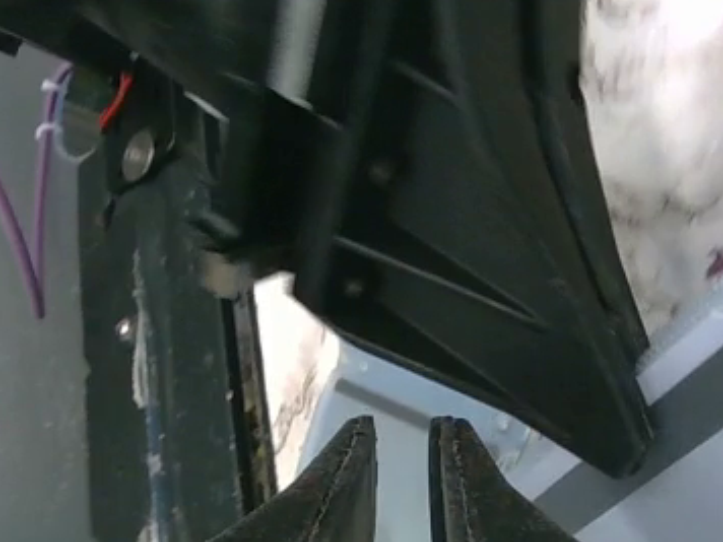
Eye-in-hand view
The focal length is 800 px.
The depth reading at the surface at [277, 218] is 17.6 cm.
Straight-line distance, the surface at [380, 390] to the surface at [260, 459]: 8.9 cm.
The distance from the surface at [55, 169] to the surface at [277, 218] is 43.5 cm.
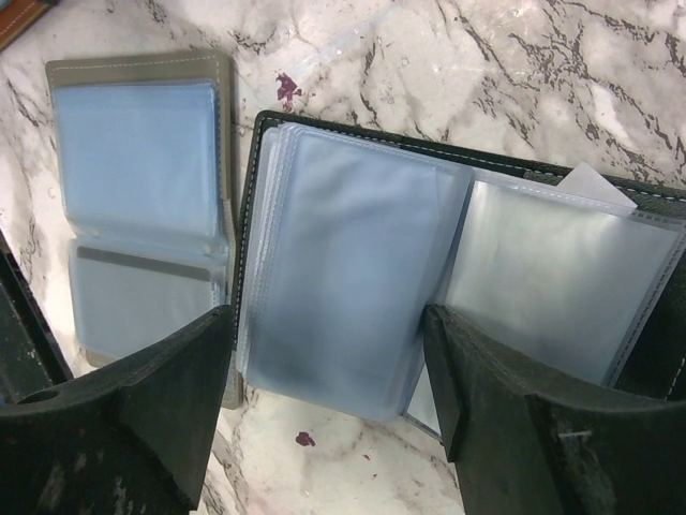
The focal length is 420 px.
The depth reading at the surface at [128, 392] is 8.0 cm.
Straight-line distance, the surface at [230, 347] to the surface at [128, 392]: 6.6 cm.
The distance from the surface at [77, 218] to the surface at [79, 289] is 3.7 cm.
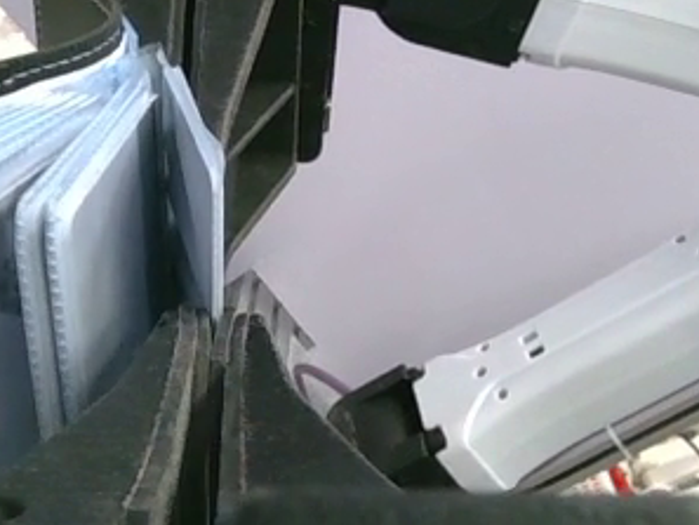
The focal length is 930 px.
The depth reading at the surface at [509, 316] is 81.4 cm.
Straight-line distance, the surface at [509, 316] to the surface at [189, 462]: 72.9 cm.
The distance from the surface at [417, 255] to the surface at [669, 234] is 20.2 cm.
